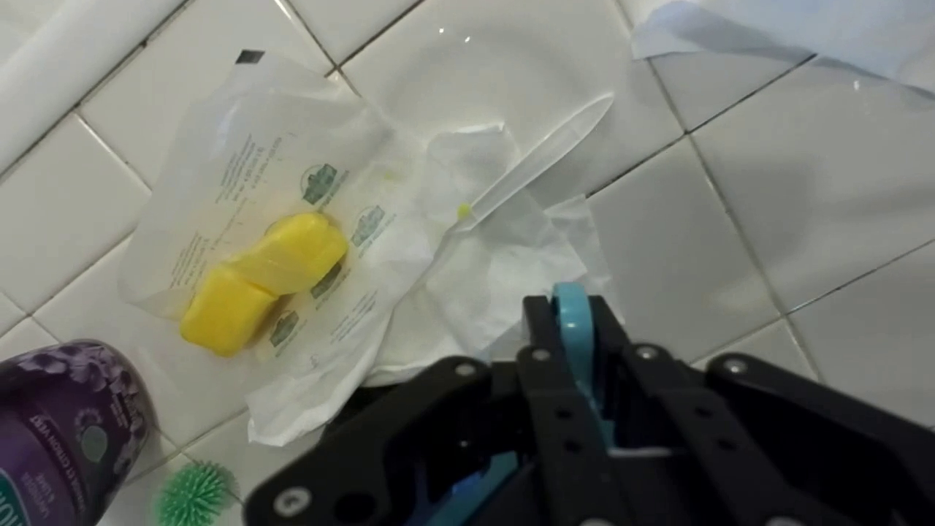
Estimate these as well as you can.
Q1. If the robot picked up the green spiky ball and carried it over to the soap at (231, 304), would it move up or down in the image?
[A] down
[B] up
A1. B

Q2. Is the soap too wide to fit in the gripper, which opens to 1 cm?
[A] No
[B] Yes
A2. B

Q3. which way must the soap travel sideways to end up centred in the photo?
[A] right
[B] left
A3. A

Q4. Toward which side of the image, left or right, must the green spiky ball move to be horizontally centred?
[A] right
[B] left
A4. A

